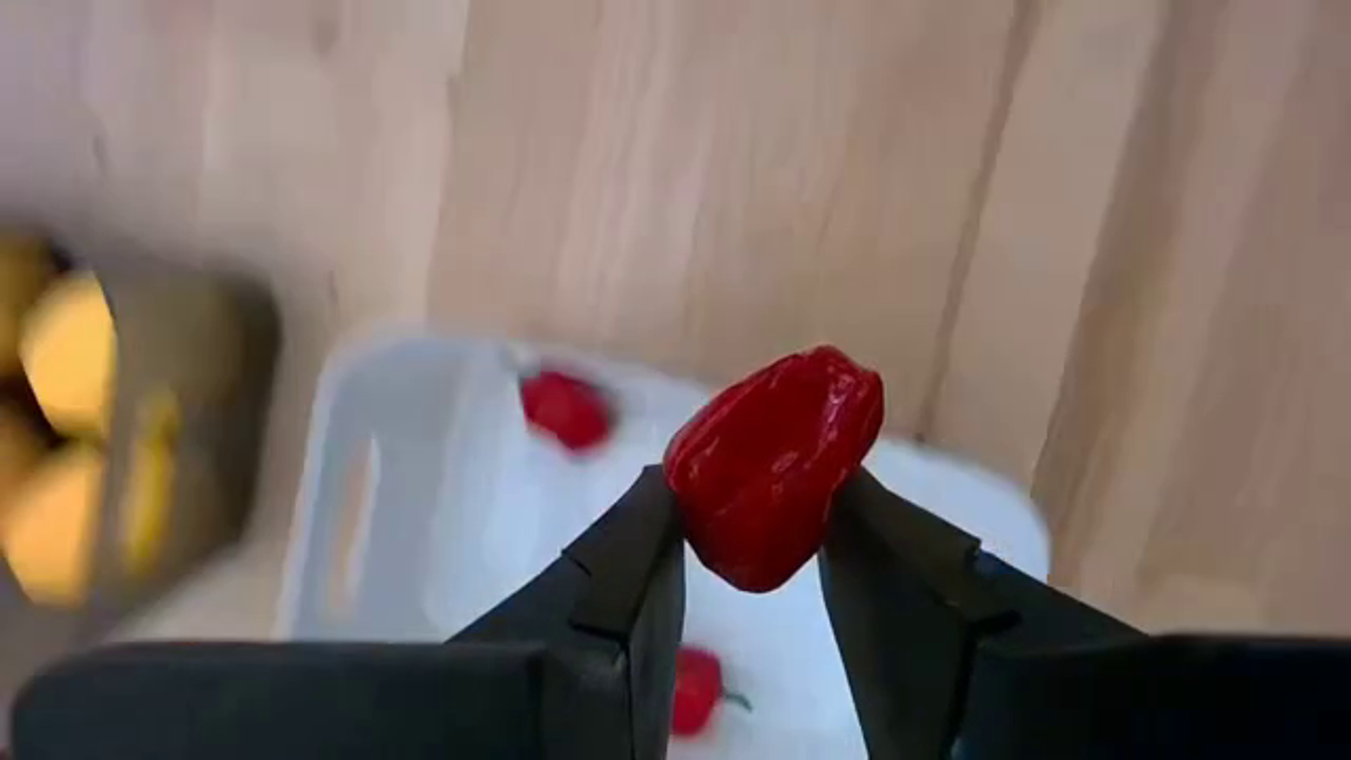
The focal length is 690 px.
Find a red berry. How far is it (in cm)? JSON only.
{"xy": [564, 404], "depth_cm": 23.8}
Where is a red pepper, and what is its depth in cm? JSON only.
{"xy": [771, 444], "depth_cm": 9.5}
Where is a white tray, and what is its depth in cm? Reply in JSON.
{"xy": [429, 528], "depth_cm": 26.4}
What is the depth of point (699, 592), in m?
0.26
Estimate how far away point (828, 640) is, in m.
0.27
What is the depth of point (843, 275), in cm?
24.9
